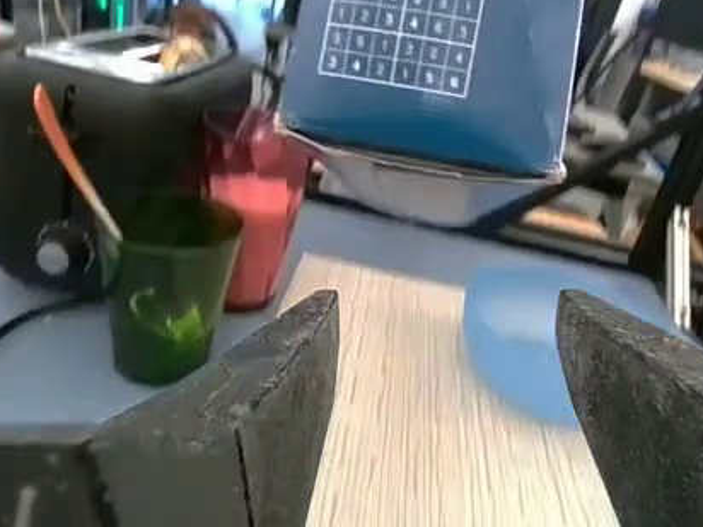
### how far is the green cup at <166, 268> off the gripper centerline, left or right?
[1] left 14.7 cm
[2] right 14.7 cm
1

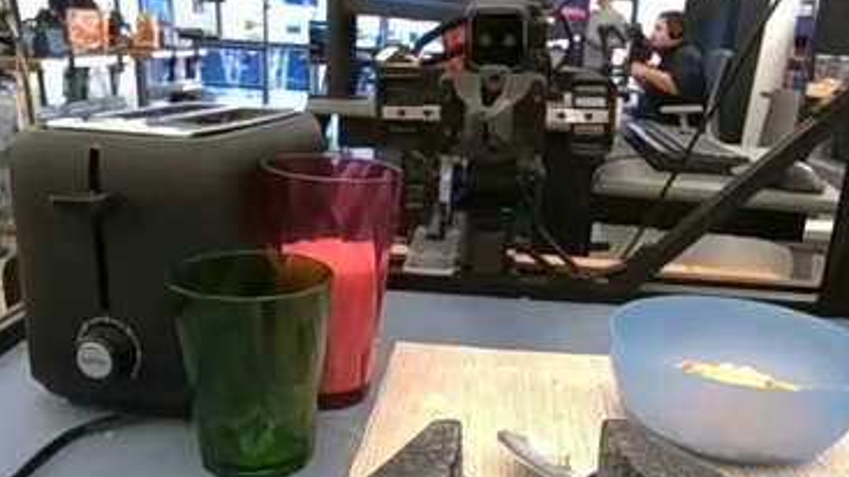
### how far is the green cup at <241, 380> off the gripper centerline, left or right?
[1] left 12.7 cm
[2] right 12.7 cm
1

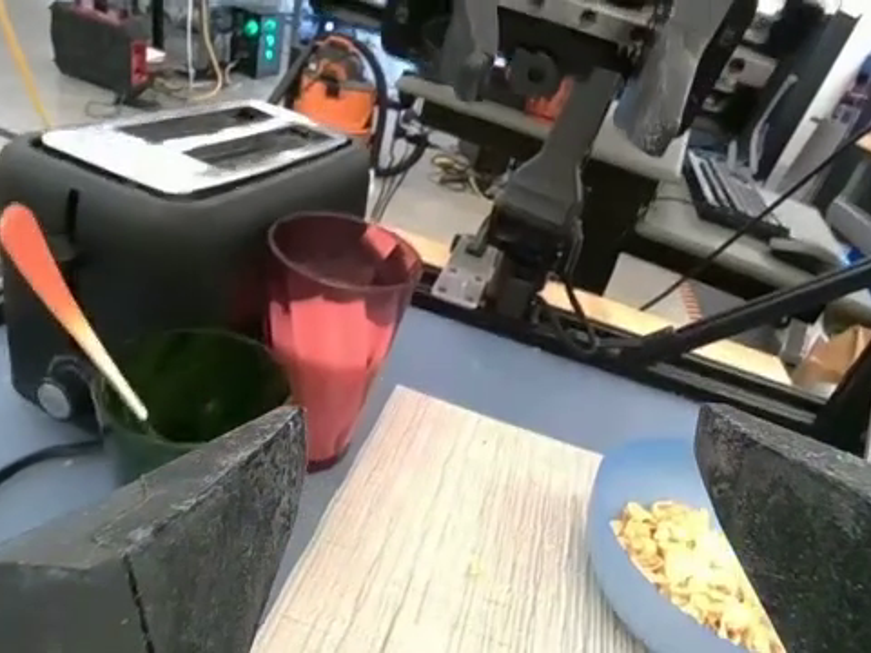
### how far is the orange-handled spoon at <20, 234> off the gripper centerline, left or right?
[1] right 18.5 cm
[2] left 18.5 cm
2

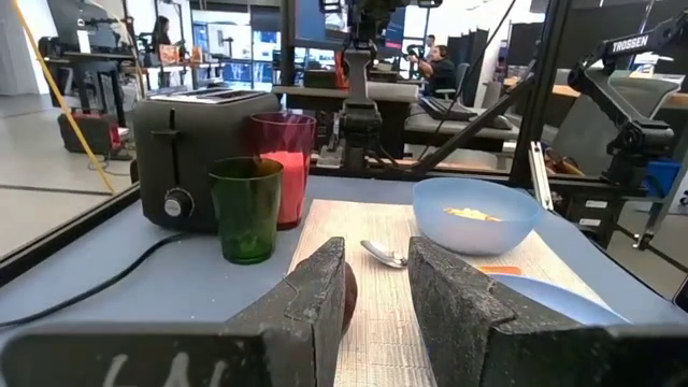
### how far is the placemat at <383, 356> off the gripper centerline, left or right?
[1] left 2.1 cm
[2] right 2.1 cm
2

